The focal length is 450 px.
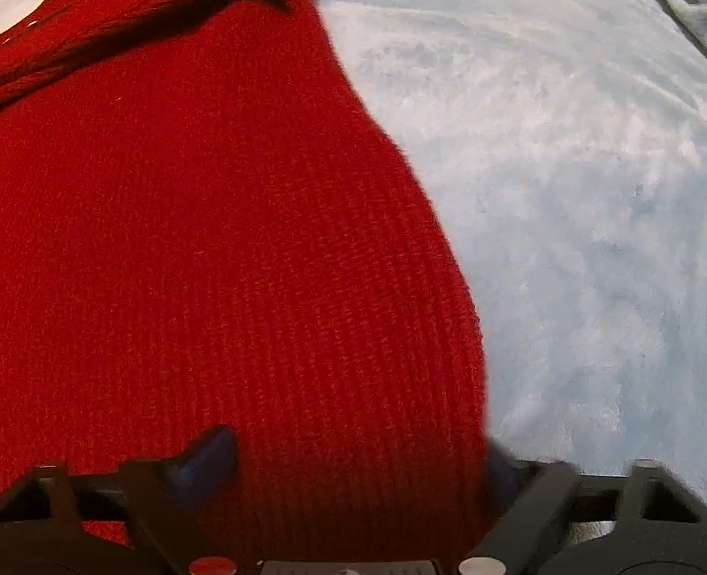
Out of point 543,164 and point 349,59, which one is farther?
point 349,59

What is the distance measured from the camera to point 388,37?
24.9 cm

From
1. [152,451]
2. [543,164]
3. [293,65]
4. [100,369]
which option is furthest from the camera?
[293,65]

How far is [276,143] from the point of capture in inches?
7.96

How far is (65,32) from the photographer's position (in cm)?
26.6

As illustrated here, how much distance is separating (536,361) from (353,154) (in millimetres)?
114

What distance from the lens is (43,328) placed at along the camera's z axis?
16.9cm

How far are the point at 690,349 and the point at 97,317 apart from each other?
24.9 centimetres

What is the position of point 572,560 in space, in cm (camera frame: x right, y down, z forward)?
(3.2, 3.9, 5.2)

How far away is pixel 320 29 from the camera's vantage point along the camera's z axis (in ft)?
0.81

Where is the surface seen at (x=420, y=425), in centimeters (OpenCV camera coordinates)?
(1.9, 3.8, 12.3)

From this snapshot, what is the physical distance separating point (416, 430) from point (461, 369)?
22 millimetres

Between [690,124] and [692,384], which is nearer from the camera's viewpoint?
[692,384]

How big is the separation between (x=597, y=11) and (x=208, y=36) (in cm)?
27.7

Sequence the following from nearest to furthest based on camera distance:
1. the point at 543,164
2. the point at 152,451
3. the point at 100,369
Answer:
the point at 152,451 → the point at 100,369 → the point at 543,164

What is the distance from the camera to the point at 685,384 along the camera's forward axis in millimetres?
144

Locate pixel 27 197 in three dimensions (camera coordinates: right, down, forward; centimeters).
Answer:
(-18.7, -5.7, 21.1)

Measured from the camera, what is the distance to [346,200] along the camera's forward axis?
18.0cm

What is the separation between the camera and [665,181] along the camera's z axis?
186mm

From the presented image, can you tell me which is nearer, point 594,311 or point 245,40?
point 594,311

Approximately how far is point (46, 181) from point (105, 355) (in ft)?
0.43

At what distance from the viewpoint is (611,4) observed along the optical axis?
0.27 m

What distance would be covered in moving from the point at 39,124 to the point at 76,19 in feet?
0.37
